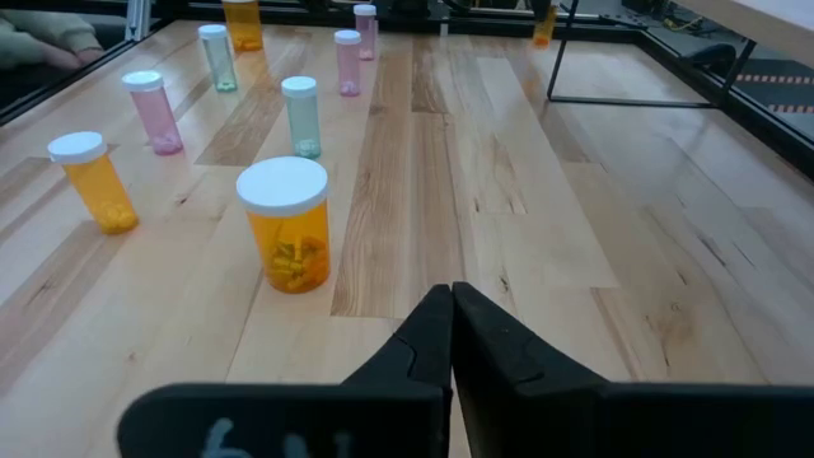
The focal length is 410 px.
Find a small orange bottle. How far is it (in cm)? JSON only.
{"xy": [284, 183], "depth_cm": 20.6}
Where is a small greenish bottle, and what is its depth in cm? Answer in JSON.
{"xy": [213, 33], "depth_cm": 40.0}
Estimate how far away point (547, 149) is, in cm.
38.5
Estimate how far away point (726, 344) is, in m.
0.228
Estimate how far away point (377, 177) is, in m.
0.333
